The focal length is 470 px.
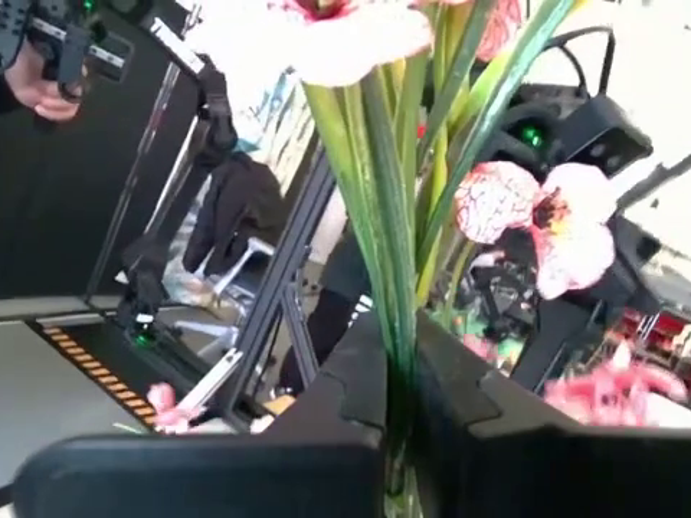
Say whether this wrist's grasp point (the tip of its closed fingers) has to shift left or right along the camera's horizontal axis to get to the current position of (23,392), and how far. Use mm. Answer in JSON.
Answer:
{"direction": "left", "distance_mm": 1282}

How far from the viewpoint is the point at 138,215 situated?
2793 mm

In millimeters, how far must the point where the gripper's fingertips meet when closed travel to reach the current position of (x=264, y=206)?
2652

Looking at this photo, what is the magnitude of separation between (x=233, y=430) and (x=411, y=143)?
68.4 centimetres

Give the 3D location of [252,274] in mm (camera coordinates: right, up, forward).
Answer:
(-513, -83, 2573)

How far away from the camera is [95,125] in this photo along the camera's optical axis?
2.299 metres

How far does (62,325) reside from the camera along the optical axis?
2415 mm

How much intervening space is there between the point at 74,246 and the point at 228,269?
0.860 metres

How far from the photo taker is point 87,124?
225.6cm

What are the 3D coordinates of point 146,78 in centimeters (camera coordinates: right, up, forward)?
(-106.4, 96.4, 245.0)

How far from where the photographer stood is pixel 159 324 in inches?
32.53

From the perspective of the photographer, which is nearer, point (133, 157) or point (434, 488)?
point (434, 488)

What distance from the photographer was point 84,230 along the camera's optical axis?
2521mm

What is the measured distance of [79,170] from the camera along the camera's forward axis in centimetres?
232.5

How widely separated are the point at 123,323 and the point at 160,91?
214.4cm

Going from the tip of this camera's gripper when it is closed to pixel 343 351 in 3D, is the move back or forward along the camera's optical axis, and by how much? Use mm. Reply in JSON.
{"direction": "back", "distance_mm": 28}

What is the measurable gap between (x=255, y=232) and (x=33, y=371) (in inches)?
47.93

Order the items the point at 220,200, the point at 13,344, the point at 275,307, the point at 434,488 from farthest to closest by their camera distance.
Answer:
the point at 220,200 > the point at 13,344 > the point at 275,307 > the point at 434,488

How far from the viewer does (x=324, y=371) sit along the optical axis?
7.4 cm

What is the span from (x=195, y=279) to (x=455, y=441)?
2672 mm

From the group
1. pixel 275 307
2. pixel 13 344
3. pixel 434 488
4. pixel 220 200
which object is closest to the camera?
pixel 434 488

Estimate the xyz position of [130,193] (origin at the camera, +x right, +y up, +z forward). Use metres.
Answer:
(-1.247, 0.380, 2.669)

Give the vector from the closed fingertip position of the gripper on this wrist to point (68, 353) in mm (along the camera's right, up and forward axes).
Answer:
(-1334, -434, 2087)

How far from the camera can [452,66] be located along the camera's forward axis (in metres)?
0.095

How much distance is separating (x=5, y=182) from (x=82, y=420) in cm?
111.6

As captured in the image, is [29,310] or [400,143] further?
[29,310]

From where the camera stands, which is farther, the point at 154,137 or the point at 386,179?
the point at 154,137
